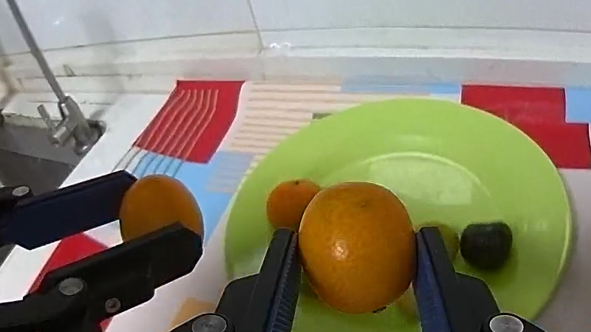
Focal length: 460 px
- Report the point-to-point distance between the orange fruit near column 355, row 228 and the lime-green plate near column 457, row 164. Give it in m. Reply in plain English.
- Best guess: 0.219 meters.
- Ignore everything else; how wide is the orange fruit near column 355, row 228? Give it in m. Reply in plain English.
- Looks like 0.028 meters.
- Which one's nearer, the orange fruit near column 355, row 228 or the lime-green plate? Reply in plain English.
- Going with the orange fruit.
